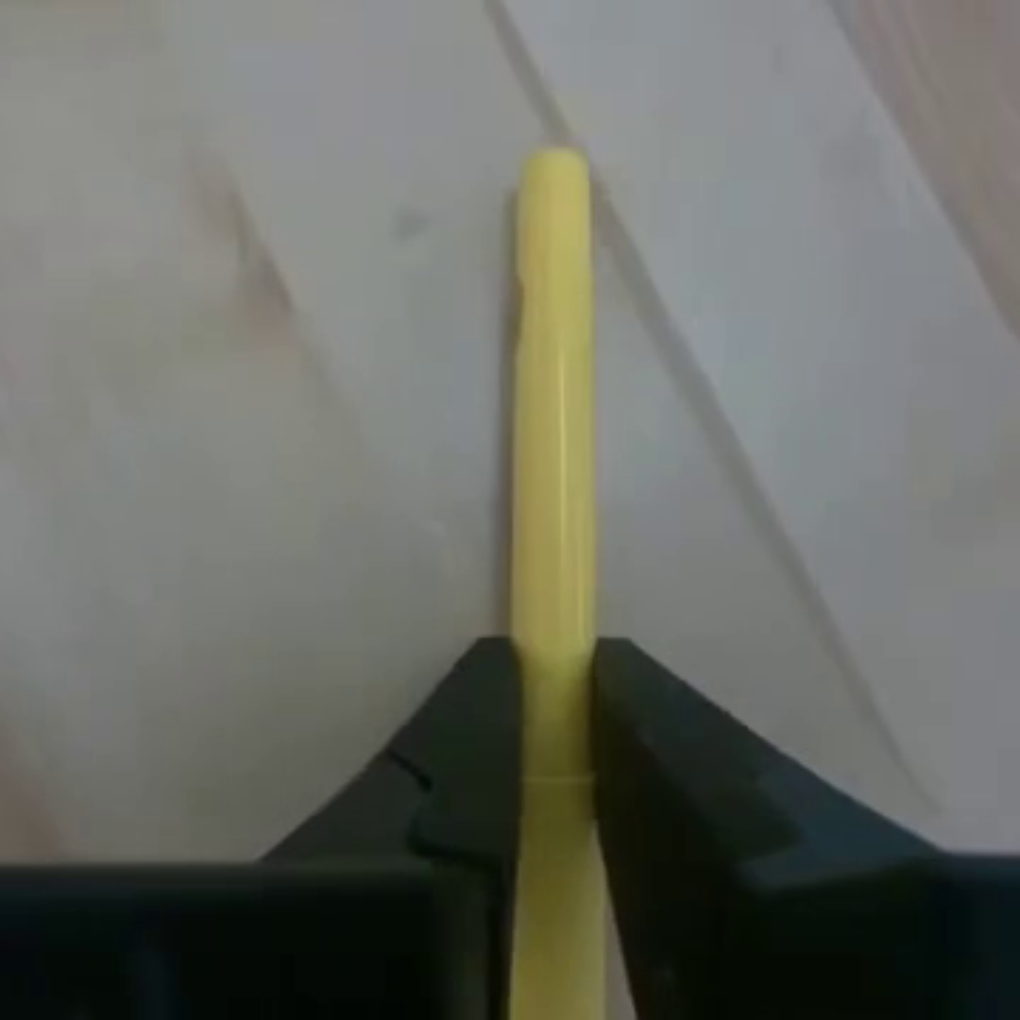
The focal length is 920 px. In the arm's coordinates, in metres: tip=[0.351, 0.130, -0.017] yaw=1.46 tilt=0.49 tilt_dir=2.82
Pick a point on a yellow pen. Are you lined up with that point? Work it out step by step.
Yellow pen: pixel (553, 426)
Where the gripper would land: (545, 673)
Error right in the picture ≈ 0.000 m
Error up in the picture ≈ 0.028 m
Picture right, in the arm's axes = (cos(yaw), sin(yaw)) = (cos(1.46), sin(1.46)) = (0.111, 0.994)
Picture up, in the arm's axes = (-sin(yaw), cos(yaw)) = (-0.994, 0.111)
Move = error right × picture right + error up × picture up = 0.000 × (0.111, 0.994) + 0.028 × (-0.994, 0.111) = (-0.028, 0.003) m
Goal = tip + move = (0.351, 0.130) + (-0.028, 0.003) = (0.323, 0.133) m
Distance to move = √((-0.028)² + 0.003²) = 0.028 m
Lined up (within 0.02 m)? 0.028 ≥ 0.02, so no
